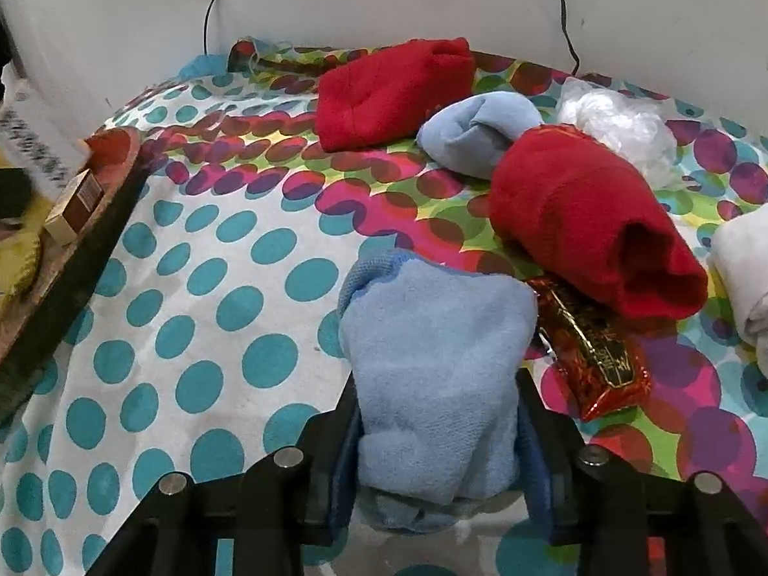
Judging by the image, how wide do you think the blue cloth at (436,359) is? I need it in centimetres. 4.1 cm
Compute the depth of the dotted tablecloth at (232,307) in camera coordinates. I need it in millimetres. Roughly 163 mm.
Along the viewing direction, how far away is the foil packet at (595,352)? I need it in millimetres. Maybe 112 mm.
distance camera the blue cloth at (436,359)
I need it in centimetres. 9.8 cm, roughly.
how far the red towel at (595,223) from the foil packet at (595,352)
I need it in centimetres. Around 3.9 cm, point to point.
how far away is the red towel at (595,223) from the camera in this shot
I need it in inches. 4.0 in or so.
